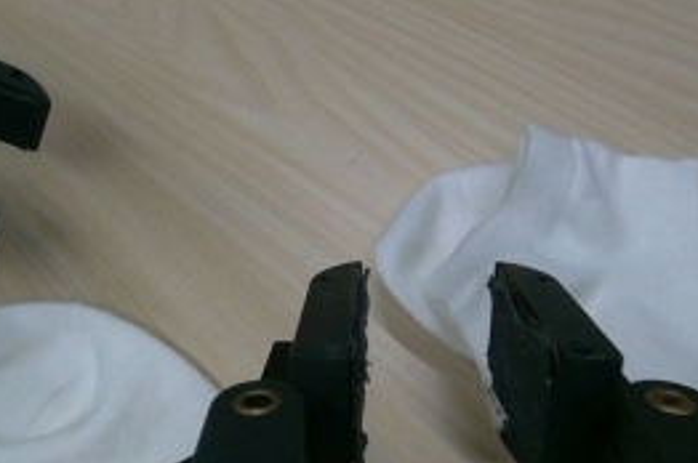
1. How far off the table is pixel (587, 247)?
It's 1.6cm up.
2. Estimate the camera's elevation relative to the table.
The camera is at 16.0cm.
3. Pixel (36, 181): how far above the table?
It's 0.0cm up.
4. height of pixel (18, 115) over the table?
It's 4.2cm up.
